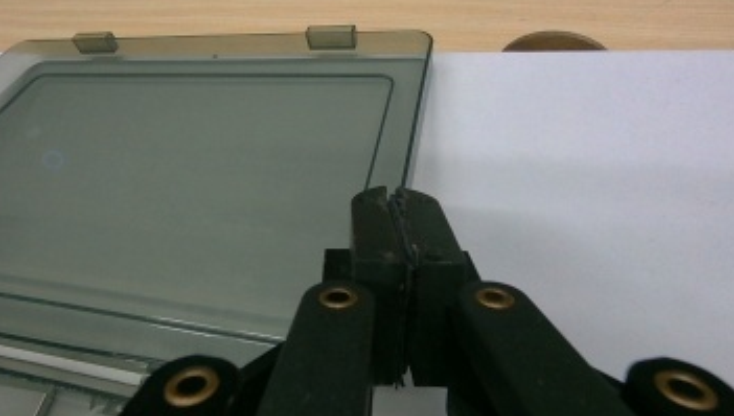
(1) Quick one: the spot at (x=666, y=178) nearer the lens than the spot at (x=358, y=97)? (Y/N)
Solution: Y.
(2) depth of the lid at (x=172, y=176)
(in cm) Reply in plain English.
Solution: Looks like 16.2 centimeters.
(3) Depth to the spot at (x=297, y=283), please. (in cm) Reply in plain English.
Solution: 12.1 centimeters from the camera.
